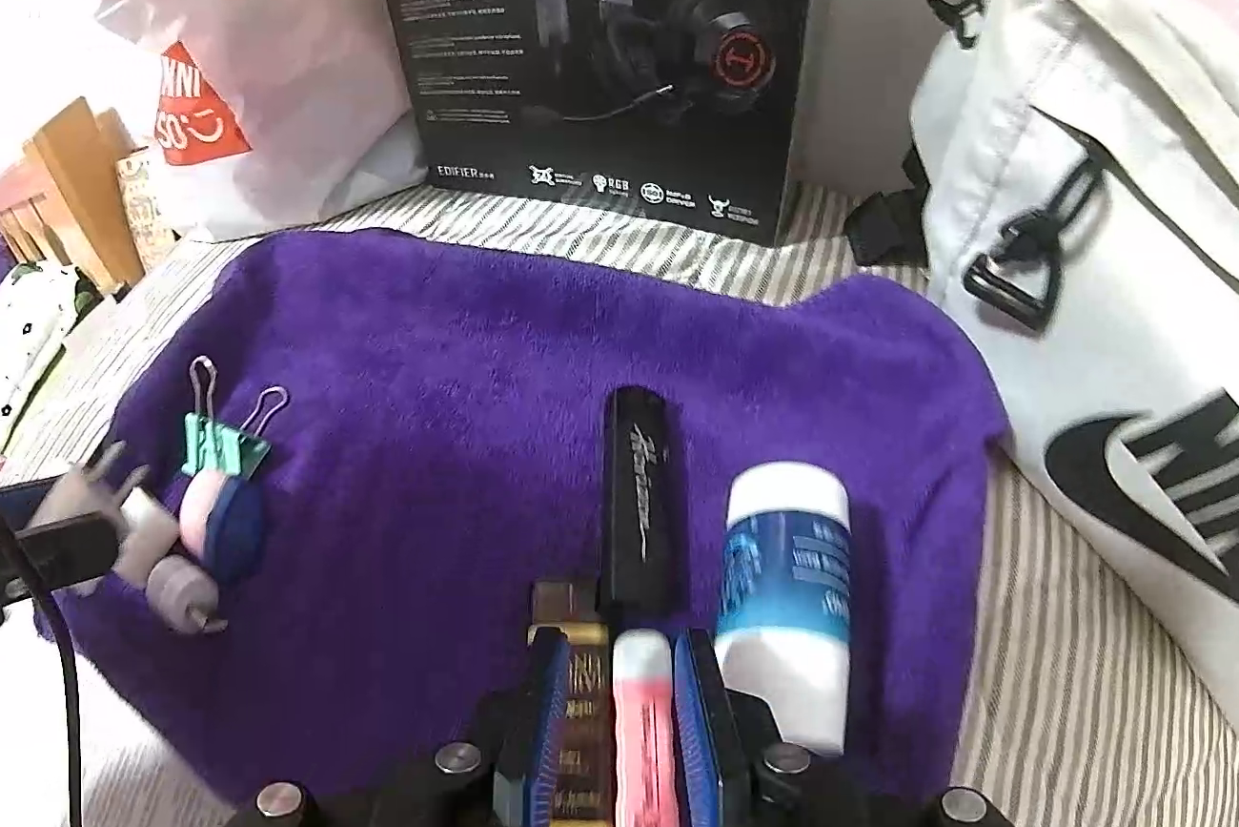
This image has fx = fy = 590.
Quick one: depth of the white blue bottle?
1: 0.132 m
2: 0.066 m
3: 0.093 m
1
